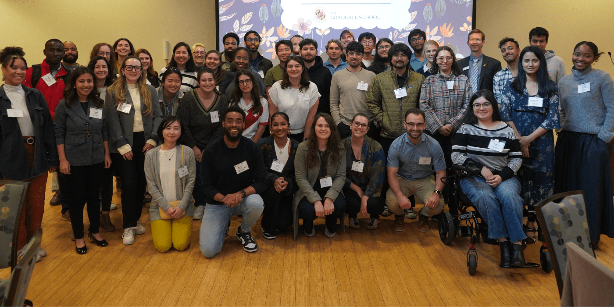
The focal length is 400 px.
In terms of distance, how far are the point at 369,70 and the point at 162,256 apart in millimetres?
2838

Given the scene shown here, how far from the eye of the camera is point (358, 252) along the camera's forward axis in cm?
318

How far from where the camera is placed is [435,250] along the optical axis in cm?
322

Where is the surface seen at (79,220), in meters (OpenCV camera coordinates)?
(-1.77, 0.52, 3.13)

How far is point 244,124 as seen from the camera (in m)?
3.80

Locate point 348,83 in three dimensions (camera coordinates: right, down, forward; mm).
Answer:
(419, -707, 4062)

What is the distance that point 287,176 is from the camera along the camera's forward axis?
357cm

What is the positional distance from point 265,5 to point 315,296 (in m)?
5.34

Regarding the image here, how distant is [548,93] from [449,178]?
1.12 meters

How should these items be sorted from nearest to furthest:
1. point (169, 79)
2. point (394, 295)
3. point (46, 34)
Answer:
point (394, 295)
point (169, 79)
point (46, 34)

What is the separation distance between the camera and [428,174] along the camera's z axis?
12.0 ft

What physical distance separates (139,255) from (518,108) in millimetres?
3369

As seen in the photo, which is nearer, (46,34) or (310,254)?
(310,254)

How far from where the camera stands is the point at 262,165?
332 centimetres

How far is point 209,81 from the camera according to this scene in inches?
141

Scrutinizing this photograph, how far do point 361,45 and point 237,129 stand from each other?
166 centimetres

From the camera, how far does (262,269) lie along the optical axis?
288 centimetres

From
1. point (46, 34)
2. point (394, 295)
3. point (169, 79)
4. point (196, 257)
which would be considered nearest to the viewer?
point (394, 295)

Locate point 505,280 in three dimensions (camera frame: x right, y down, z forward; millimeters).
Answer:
(1343, 857, 2713)

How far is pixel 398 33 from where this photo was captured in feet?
21.7

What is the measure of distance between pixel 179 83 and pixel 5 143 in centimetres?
143

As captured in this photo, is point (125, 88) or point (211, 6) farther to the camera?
point (211, 6)

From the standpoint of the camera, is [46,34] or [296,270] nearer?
[296,270]
